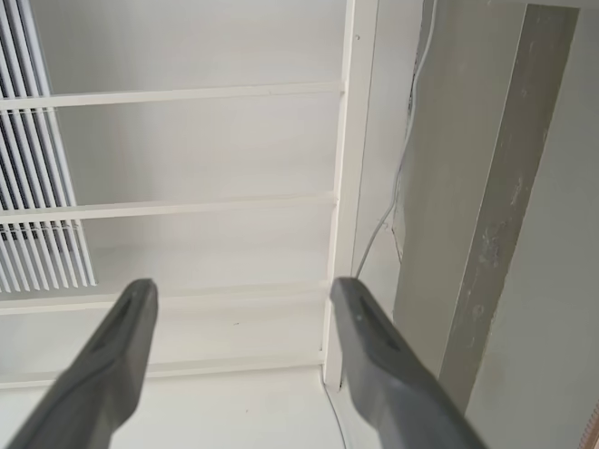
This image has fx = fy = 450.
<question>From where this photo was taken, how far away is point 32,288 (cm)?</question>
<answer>90.0</answer>
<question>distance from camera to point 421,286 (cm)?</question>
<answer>94.7</answer>
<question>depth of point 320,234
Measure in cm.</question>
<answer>112.2</answer>
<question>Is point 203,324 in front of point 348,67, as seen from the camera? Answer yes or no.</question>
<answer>no</answer>
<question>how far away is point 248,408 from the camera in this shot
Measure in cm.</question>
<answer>97.9</answer>
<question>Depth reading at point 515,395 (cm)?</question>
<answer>78.1</answer>
